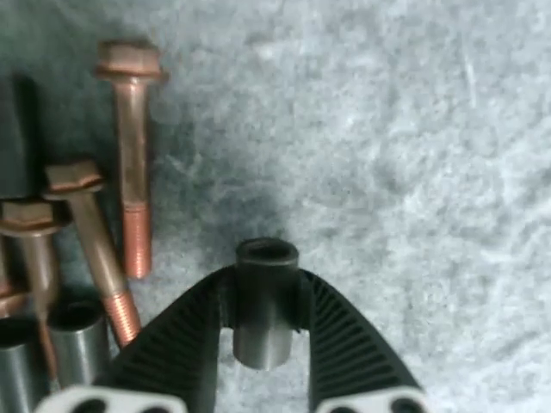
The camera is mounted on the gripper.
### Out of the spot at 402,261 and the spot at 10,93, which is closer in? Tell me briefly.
The nearer one is the spot at 10,93.

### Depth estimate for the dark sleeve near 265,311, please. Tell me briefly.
Somewhere near 0.109 meters.

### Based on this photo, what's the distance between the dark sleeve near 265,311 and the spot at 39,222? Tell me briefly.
The distance is about 0.075 meters.

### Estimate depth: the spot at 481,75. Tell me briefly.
0.111 meters from the camera.

